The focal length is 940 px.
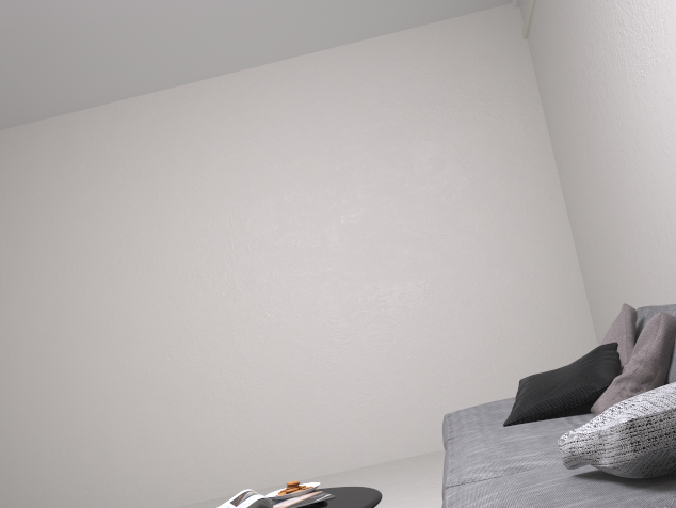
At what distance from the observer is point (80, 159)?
300 inches

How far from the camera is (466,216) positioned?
722 cm

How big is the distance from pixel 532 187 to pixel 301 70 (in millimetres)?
2010

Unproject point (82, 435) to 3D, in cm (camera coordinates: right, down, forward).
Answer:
(-200, 143, 744)

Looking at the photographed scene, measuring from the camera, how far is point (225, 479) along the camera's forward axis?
23.8 feet

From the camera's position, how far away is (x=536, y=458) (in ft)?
8.18

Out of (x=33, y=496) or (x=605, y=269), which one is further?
(x=33, y=496)

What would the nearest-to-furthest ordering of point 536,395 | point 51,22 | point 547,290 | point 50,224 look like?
point 536,395, point 51,22, point 547,290, point 50,224

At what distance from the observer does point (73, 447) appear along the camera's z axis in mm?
7437

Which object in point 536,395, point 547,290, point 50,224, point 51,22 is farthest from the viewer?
point 50,224

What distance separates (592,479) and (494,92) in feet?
18.7

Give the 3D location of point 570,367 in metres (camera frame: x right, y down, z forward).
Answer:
(0.83, 0.40, 3.30)

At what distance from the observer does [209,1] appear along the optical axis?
6.11 m

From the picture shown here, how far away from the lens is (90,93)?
7.32 m

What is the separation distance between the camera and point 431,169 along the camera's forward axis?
7284 millimetres

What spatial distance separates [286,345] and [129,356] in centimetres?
125

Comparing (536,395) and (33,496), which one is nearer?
(536,395)

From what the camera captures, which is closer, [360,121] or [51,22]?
[51,22]

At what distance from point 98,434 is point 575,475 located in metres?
6.01

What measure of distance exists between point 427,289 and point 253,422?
1687 millimetres

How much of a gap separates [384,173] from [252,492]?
191 inches

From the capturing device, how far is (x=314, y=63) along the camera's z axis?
24.5 feet

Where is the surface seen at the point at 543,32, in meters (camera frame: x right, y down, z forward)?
(1.39, -1.50, 6.45)
